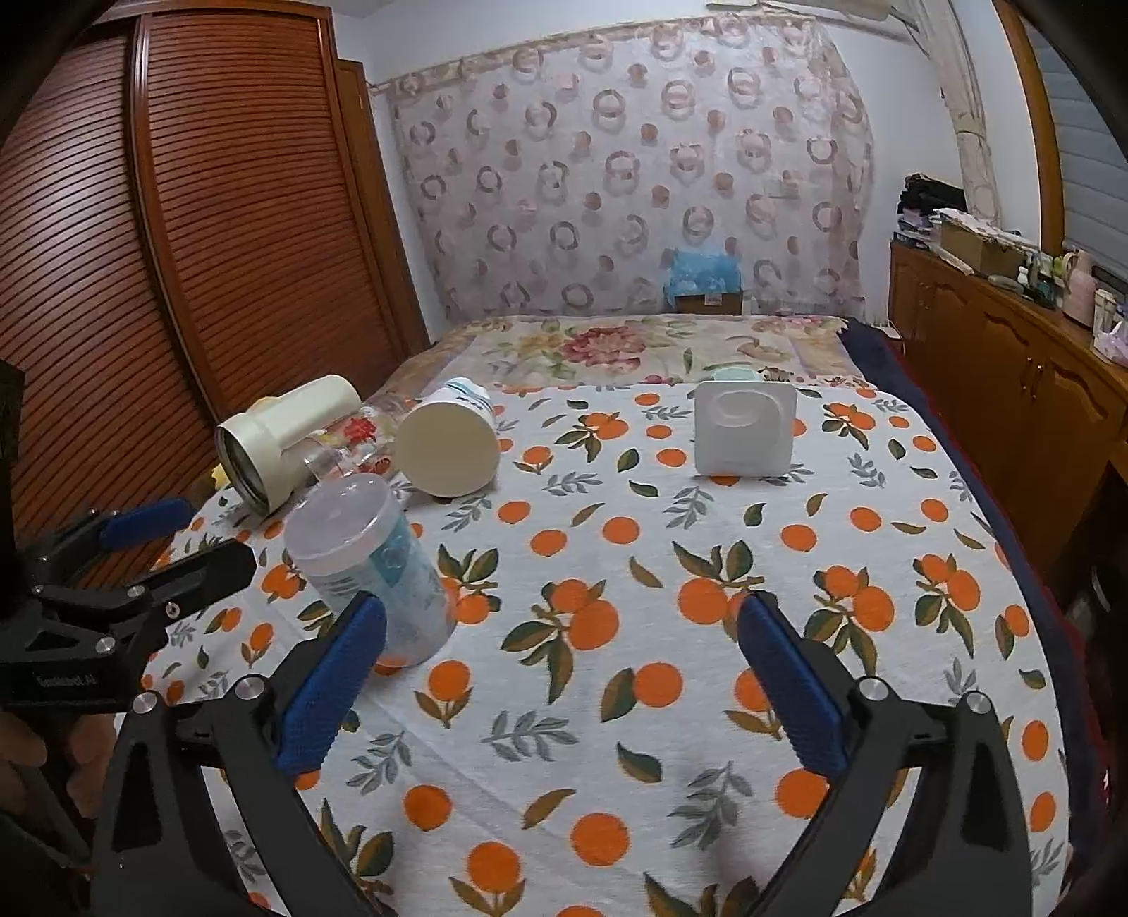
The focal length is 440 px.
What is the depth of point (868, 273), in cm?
154.5
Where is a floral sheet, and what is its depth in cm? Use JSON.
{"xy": [648, 348], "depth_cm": 115.0}
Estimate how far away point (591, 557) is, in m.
0.230
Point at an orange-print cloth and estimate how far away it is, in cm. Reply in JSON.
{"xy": [589, 752], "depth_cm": 14.5}
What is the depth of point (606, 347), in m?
1.208
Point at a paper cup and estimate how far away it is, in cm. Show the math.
Location: (448, 453)
Endpoints: (419, 403), (487, 482)
Span in the image = sqrt((487 - 419)^2 + (482 - 403)^2) = 104 px
True span ≈ 7.0 cm
Depth = focal length * true span / span in the image = 440 * 7.0 / 104 = 29.6 cm
